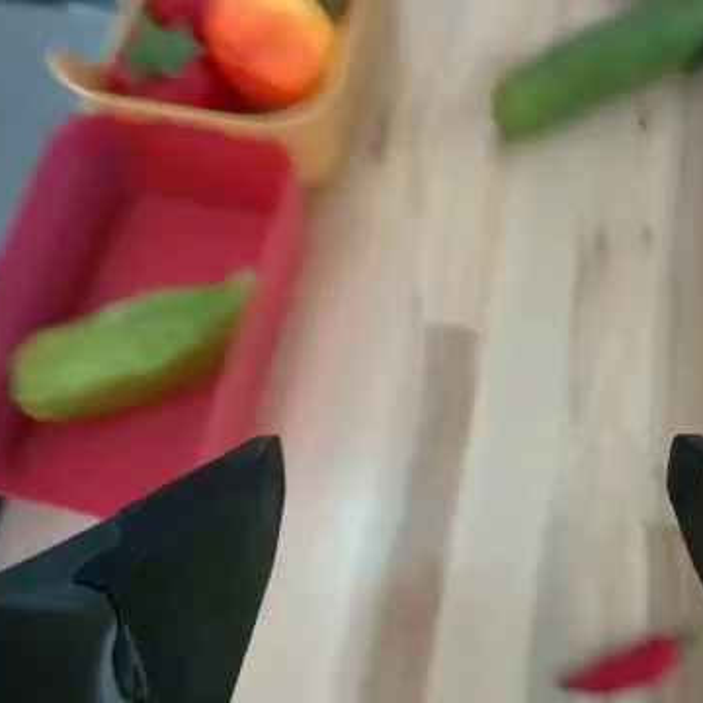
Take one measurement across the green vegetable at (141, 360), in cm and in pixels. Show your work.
Actual size ≈ 4.8 cm
Edges: (122, 304), (154, 398)
Size in the image = √((154 − 122)² + (398 − 304)²) = 99 px
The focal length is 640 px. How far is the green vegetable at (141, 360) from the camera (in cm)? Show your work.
Depth = focal length × actual size ÷ size in the image = 640 × 4.8 ÷ 99 = 31.0 cm
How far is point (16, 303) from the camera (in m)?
0.304
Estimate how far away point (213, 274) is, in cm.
35.4
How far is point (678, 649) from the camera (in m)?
0.285
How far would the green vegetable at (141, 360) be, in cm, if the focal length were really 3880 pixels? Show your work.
Depth = focal length × actual size ÷ size in the image = 3880 × 4.8 ÷ 99 = 188.1 cm
